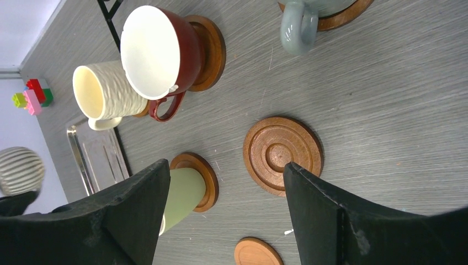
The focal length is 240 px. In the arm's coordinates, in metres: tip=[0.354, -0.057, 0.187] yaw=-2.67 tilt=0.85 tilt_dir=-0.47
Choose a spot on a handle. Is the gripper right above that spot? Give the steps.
Handle: pixel (299, 22)
Where the gripper would land: (306, 125)
Gap right in the image ≈ 0.012 m (measured in the arm's xy plane; from this camera angle, the point appears left of the landing spot)
Gap up in the image ≈ 0.099 m
Image right, in the arm's axes = (cos(yaw), sin(yaw)) = (cos(-2.67), sin(-2.67)) = (-0.891, -0.454)
Image up, in the arm's axes = (-sin(yaw), cos(yaw)) = (0.454, -0.891)
Move = gap right · image right + gap up · image up = 0.012 · (-0.891, -0.454) + 0.099 · (0.454, -0.891) = (0.034, -0.094) m
New position = tip + move = (0.354, -0.057) + (0.034, -0.094) = (0.388, -0.151) m
Distance to move = √(0.034² + (-0.094)²) = 0.100 m
Lined up (within 0.02 m)? 0.100 ≥ 0.02, so no
